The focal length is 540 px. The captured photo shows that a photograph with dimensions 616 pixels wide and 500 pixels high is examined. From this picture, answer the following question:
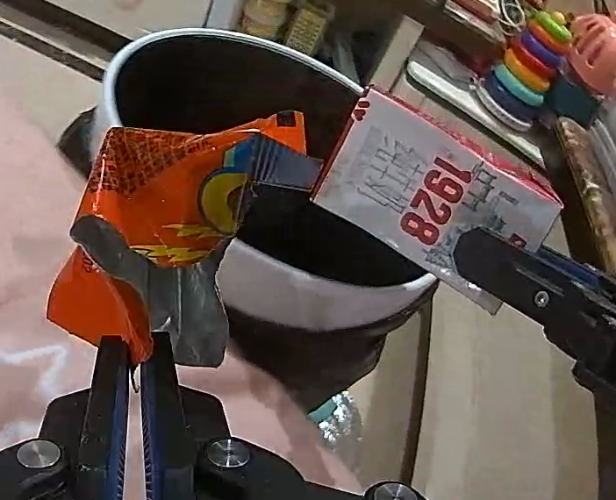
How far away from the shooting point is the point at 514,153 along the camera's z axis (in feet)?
3.370

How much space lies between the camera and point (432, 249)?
0.189 m

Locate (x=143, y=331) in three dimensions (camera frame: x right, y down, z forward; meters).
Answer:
(-0.035, 0.018, 0.112)

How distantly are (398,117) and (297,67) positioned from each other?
19.1 cm

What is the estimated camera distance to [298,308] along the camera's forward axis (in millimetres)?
213

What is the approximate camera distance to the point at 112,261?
10.9cm

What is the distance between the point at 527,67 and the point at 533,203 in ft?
2.969

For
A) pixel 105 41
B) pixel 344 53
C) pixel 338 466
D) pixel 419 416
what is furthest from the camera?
pixel 344 53

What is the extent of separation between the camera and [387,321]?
24.4 cm

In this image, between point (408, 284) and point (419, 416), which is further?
point (419, 416)

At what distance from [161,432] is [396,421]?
0.803 metres

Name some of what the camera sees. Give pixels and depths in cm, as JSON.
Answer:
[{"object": "orange snack wrapper", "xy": [167, 218], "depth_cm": 11.4}]

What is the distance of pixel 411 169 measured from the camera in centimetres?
18.0

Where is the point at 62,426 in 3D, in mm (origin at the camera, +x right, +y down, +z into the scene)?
(-41, 32, 85)

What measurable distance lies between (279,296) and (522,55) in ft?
3.068

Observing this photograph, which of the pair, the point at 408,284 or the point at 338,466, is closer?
the point at 338,466

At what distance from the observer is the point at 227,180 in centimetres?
11.7

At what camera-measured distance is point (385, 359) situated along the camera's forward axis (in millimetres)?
905
